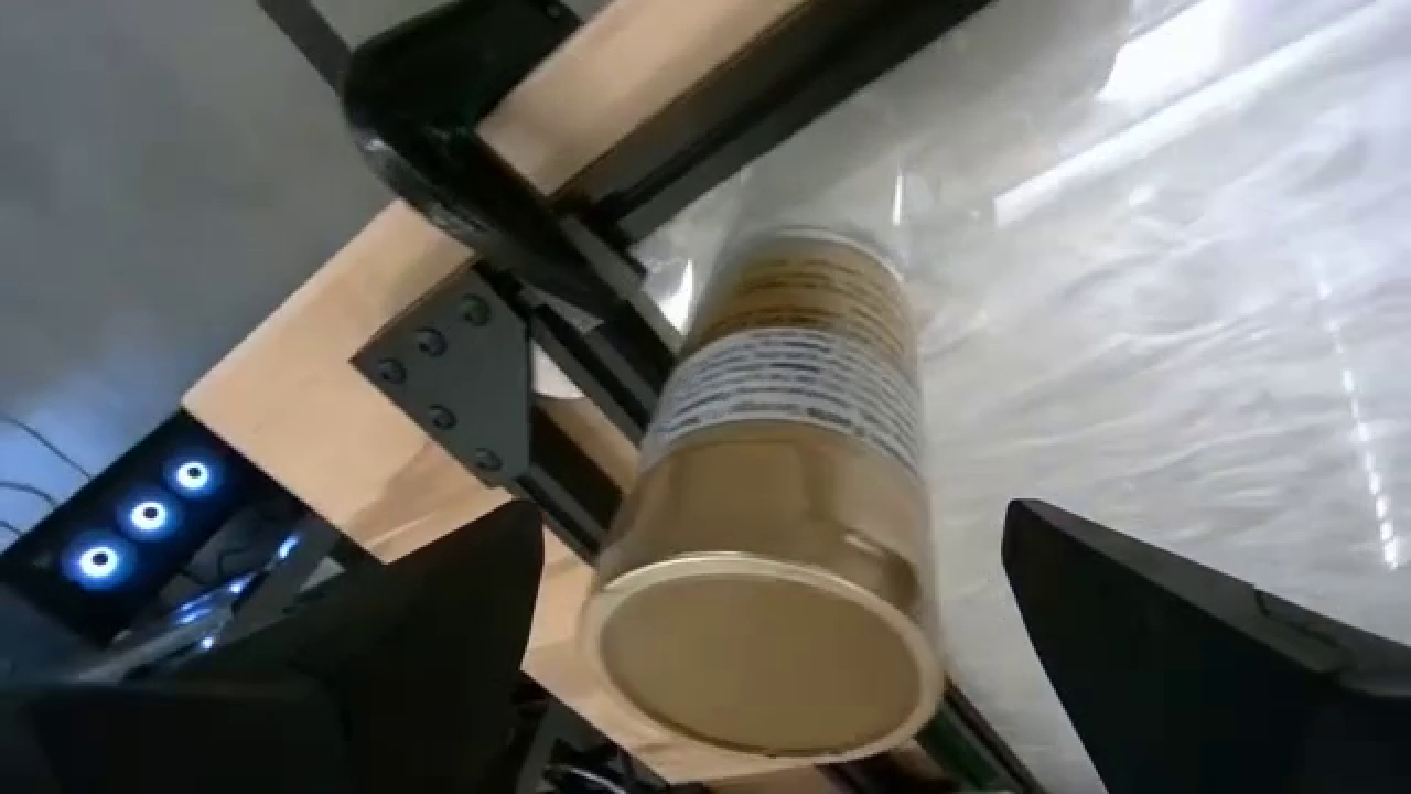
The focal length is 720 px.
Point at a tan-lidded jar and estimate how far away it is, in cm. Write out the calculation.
Location: (757, 631)
Edges: (621, 510), (922, 485)
Span in pixels = sqrt((922 - 621)^2 + (510 - 485)^2) = 302 px
True span ≈ 5.0 cm
Depth = focal length * true span / span in pixels = 720 * 5.0 / 302 = 11.9 cm
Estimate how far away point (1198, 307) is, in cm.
17.7
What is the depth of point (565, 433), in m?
0.240
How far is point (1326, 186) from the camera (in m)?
0.156
